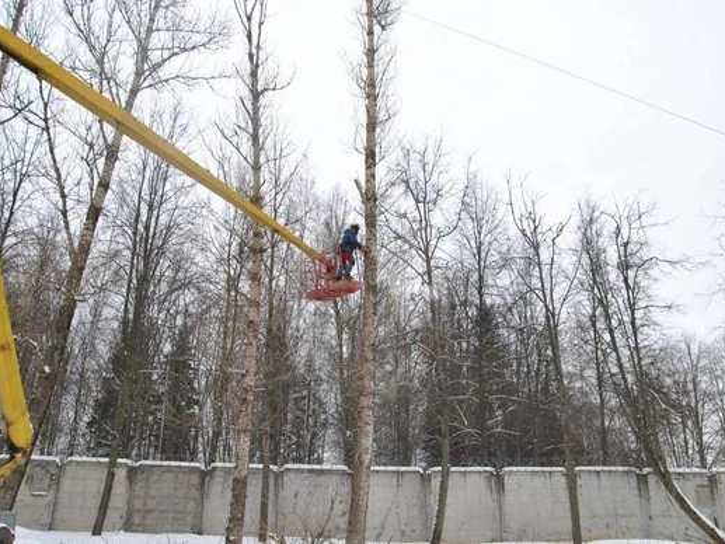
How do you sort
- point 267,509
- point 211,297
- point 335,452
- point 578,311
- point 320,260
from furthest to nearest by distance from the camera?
point 335,452, point 578,311, point 211,297, point 267,509, point 320,260

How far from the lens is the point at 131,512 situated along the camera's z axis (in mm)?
18087

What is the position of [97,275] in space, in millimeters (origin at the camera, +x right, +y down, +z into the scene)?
(-11760, 155, 23994)

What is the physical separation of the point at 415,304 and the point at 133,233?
12.3m

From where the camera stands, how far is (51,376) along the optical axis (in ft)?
30.4

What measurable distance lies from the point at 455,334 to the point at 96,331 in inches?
769

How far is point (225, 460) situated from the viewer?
27.8 metres

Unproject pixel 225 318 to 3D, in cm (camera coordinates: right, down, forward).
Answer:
(-499, 171, 1973)

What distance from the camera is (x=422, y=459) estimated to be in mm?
31276

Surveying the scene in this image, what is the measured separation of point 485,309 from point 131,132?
24831mm

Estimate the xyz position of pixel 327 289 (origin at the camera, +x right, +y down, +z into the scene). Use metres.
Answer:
(-0.67, 0.33, 10.36)

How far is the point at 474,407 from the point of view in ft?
92.2

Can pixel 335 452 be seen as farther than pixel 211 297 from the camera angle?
Yes

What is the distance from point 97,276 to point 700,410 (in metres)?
42.2

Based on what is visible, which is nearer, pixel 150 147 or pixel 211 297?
pixel 150 147

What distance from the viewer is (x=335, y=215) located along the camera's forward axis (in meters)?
29.2

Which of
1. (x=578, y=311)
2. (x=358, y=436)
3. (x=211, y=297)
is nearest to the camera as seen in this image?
(x=358, y=436)

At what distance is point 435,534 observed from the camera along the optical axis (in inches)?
676

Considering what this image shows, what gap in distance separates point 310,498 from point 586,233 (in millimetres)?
15414

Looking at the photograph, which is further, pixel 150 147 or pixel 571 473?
pixel 571 473

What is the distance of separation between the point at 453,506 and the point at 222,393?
916 cm

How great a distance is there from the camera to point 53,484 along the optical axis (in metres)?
18.2

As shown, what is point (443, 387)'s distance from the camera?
59.2 ft
